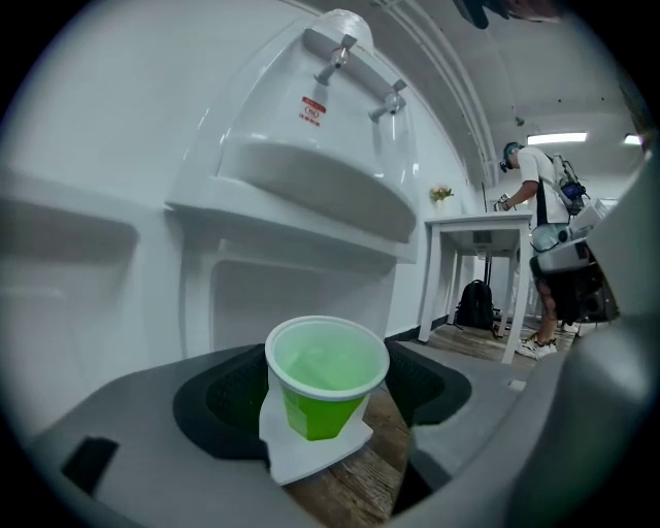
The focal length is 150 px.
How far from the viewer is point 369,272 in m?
0.22

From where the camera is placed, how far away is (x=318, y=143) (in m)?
0.15

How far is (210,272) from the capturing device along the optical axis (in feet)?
0.37

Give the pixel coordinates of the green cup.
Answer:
(327,376)

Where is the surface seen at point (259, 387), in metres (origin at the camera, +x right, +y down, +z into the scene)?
(-0.038, 0.067, 0.068)

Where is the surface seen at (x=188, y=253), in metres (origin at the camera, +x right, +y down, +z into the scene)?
(-0.107, -0.008, 0.094)

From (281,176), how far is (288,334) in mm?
104

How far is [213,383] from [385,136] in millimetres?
363

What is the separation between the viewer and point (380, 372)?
0.07 meters

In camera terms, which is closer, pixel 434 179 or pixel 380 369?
pixel 380 369

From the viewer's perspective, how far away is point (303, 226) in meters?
0.12

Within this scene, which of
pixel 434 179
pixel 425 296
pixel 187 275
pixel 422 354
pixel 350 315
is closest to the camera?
pixel 422 354

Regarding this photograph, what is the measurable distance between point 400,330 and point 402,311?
10.9 centimetres

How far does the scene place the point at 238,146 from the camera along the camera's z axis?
0.266 ft

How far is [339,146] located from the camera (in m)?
0.17

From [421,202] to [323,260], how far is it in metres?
0.97

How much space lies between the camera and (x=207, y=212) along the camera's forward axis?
0.279ft

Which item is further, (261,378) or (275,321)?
(275,321)
